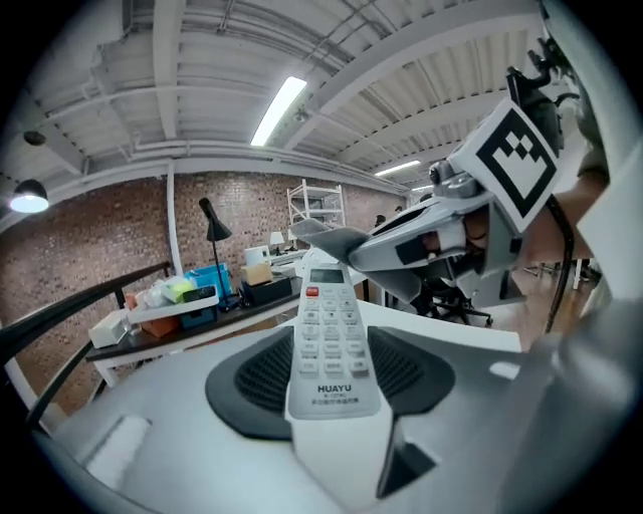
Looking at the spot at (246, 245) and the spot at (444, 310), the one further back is the spot at (246, 245).
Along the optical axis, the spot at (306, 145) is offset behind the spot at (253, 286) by 7.1 feet.
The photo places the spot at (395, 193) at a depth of 18.5 feet.
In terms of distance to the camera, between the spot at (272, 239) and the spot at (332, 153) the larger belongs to the spot at (332, 153).
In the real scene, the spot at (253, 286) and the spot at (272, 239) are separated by 5.0 feet, point to point.
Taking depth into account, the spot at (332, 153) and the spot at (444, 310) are 12.5 feet apart.
